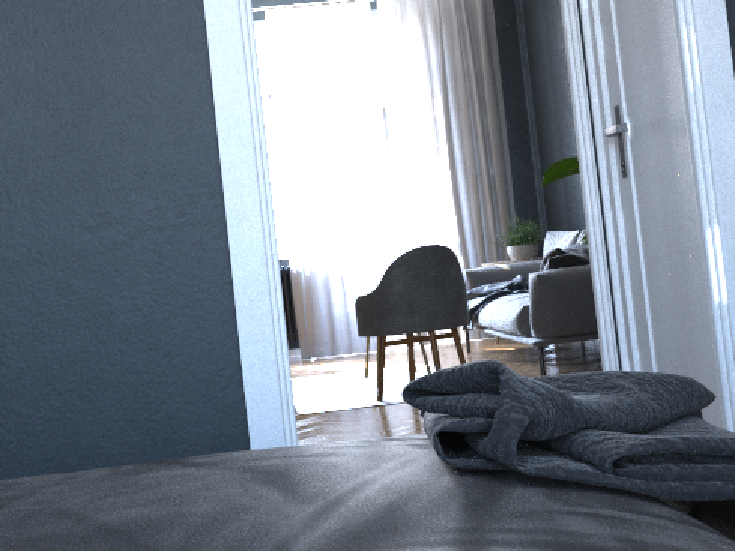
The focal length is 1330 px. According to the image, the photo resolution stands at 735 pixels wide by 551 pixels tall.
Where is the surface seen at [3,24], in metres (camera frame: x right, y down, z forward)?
(-0.79, -0.55, 2.87)

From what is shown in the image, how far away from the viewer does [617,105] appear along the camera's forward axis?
3.81 metres

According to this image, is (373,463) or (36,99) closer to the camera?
(373,463)

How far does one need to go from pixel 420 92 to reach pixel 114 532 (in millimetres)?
9441

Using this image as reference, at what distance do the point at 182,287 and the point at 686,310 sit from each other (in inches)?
53.2

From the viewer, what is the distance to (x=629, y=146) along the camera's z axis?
12.4 ft

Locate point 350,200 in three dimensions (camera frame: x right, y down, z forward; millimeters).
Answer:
(-130, -593, 10466)

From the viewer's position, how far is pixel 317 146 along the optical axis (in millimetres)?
10443

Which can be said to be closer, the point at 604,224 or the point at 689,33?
the point at 689,33

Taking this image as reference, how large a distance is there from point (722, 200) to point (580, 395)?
1.61 m

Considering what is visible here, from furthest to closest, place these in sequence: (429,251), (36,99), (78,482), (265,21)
(265,21) > (429,251) > (36,99) > (78,482)

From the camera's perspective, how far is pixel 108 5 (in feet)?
9.49

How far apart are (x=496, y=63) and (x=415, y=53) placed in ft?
2.19

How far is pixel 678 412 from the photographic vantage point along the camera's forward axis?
162cm

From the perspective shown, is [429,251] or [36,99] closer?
[36,99]

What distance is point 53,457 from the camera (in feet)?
9.49

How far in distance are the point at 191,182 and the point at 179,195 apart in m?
0.04

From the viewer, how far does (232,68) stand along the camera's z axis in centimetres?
289

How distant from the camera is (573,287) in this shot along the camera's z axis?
7324 millimetres

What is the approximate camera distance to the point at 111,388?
2.90 m

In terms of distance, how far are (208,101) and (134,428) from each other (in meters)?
0.73

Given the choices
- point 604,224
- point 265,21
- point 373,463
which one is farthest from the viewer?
point 265,21

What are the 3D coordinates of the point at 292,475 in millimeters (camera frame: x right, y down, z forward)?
(-78, 206, 1393)
